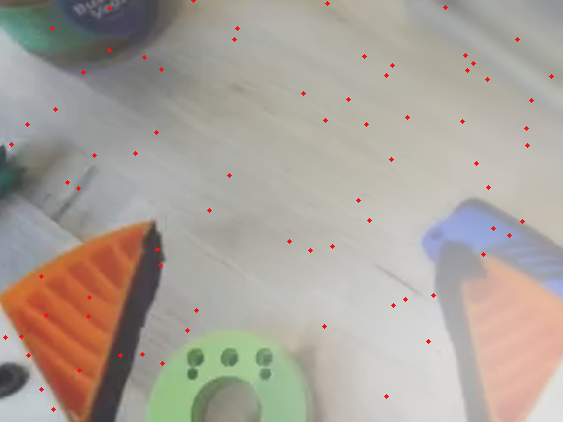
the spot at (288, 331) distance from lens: 14.0 in
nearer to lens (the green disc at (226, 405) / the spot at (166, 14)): the green disc at (226, 405)
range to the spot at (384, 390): 13.1 in
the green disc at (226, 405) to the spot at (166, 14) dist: 11.5 in
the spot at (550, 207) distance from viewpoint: 14.0 in
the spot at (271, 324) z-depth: 14.1 in
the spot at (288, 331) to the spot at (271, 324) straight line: 0.4 in
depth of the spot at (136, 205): 16.2 in
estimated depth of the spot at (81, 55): 17.9 in
